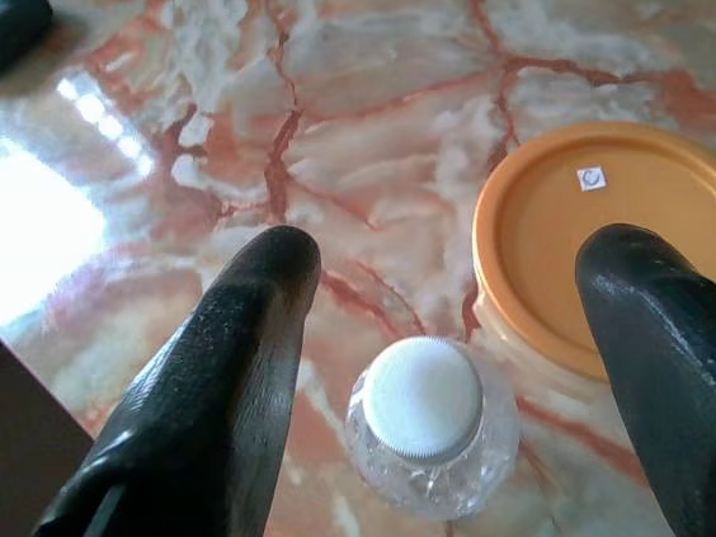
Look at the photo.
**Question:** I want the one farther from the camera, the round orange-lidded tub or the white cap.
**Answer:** round orange-lidded tub

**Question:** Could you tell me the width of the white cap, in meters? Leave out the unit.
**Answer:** 0.029

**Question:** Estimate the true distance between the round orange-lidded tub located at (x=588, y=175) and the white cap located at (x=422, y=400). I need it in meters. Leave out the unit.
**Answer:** 0.163

